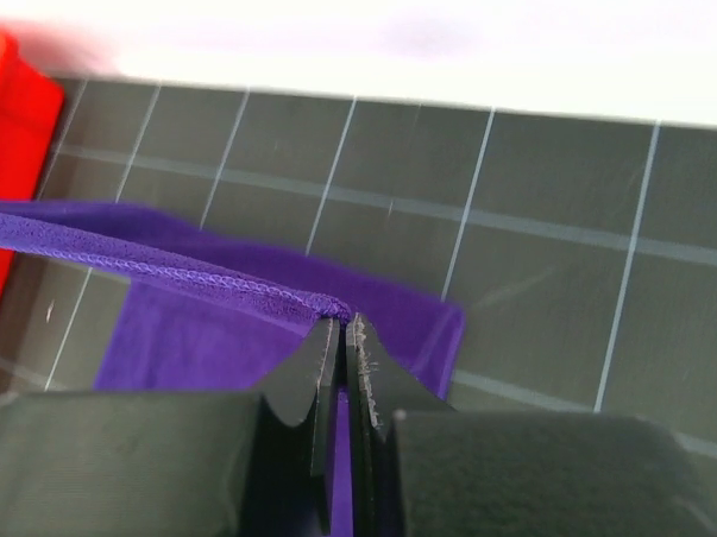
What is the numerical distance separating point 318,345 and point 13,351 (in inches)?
17.63

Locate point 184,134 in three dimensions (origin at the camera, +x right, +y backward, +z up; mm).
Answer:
(-159, -423, 122)

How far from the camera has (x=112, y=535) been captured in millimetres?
29

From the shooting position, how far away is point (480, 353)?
30.0cm

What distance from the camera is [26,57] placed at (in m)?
0.50

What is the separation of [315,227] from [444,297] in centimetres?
11.2

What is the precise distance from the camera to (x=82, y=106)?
0.48m

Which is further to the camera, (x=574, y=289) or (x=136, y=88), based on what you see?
(x=136, y=88)

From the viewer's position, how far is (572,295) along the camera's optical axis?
292 millimetres

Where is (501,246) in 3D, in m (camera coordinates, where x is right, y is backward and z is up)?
(0.095, -0.312, 0.015)

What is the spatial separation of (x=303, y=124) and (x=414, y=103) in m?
0.09

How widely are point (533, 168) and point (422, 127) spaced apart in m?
0.09

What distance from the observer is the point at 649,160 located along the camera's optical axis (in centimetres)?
29.6

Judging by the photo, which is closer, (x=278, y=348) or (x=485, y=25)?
(x=485, y=25)

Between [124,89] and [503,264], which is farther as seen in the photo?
[124,89]

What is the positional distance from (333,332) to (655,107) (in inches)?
11.49

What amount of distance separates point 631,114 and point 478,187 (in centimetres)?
10.7

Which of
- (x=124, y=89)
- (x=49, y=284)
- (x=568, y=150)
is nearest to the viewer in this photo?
(x=568, y=150)

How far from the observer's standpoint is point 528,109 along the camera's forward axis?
32.9 cm

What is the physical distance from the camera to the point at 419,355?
1.013 ft

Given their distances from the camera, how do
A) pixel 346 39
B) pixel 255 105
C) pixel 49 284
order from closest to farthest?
pixel 346 39, pixel 255 105, pixel 49 284

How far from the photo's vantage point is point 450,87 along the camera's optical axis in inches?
13.79

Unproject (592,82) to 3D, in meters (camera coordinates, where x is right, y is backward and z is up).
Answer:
(0.155, -0.309, 0.123)
